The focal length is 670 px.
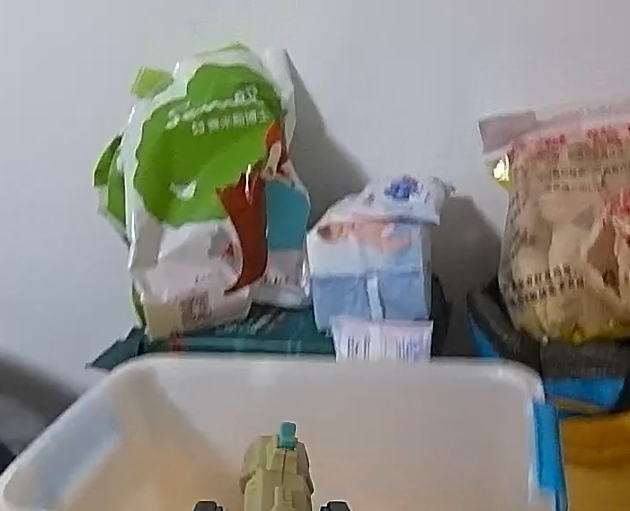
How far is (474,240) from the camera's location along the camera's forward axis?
71.9 centimetres

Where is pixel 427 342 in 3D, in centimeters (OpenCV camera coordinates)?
(9.3, 7.1, 54.8)

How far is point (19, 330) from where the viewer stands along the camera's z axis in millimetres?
950

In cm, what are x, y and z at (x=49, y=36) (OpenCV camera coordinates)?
(-32.8, -28.9, 77.6)

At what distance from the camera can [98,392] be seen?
40.4 centimetres

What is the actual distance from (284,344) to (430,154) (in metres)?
0.265

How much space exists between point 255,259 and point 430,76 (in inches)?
10.50

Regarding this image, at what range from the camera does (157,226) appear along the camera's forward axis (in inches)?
24.16

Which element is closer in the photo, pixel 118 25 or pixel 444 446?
pixel 444 446

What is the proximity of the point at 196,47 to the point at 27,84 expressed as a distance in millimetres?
247

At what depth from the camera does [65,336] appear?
92.6cm

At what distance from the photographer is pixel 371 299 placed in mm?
584

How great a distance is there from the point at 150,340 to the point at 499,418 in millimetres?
369

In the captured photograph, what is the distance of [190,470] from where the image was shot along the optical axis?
1.493ft

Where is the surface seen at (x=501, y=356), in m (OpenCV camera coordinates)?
(0.156, 0.081, 0.538)

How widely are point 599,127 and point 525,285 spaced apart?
0.202 metres

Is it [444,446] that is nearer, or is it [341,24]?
[444,446]

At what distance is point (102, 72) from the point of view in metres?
0.775

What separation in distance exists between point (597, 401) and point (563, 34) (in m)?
0.371

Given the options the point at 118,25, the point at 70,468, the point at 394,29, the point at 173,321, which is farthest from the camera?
the point at 118,25

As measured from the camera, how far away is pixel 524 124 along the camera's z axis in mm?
655

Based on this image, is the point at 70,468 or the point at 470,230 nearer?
the point at 70,468

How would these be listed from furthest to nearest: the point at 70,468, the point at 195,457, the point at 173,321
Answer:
1. the point at 173,321
2. the point at 195,457
3. the point at 70,468
